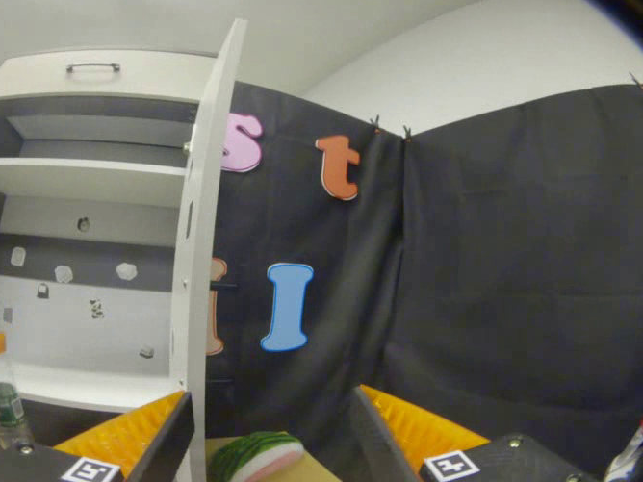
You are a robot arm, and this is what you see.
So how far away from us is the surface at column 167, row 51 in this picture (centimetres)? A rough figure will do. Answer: 47 cm
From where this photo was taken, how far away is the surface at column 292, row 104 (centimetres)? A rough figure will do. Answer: 99 cm
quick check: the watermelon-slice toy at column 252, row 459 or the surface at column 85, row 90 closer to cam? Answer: the surface at column 85, row 90
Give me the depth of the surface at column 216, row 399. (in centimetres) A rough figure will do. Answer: 77 cm
